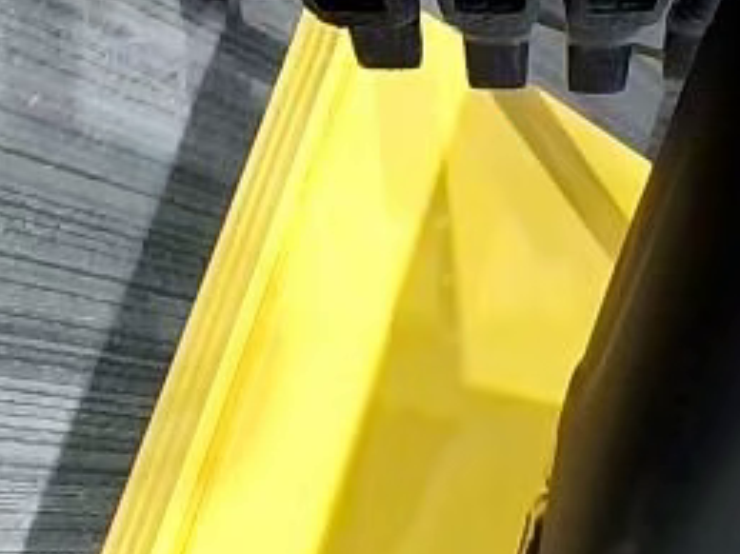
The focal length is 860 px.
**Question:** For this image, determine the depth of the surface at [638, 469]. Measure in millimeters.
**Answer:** 71

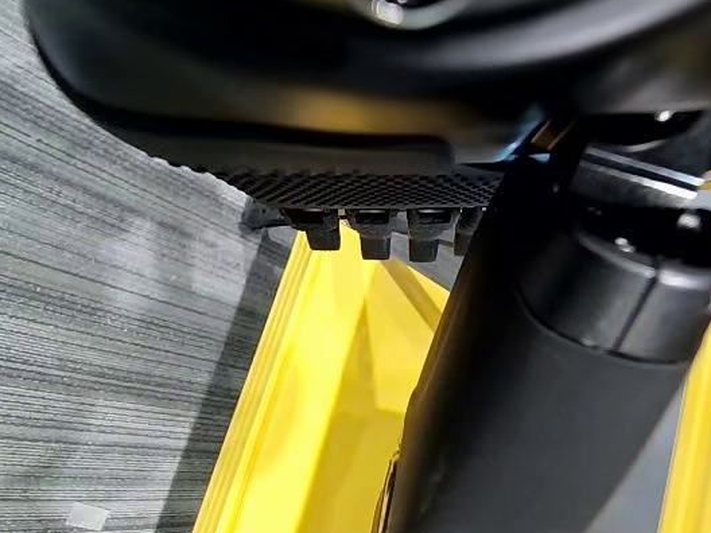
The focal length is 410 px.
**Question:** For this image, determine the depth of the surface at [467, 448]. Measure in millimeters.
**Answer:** 66

